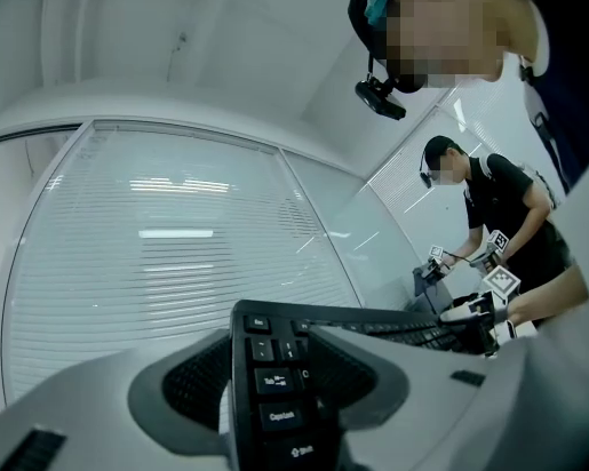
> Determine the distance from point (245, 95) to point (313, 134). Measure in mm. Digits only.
689
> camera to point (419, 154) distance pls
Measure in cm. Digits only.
153.7
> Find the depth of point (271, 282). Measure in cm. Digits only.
51.1
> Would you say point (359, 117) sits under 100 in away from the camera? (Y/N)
Y.
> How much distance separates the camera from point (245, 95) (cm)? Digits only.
121.9
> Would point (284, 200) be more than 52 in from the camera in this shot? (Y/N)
N.
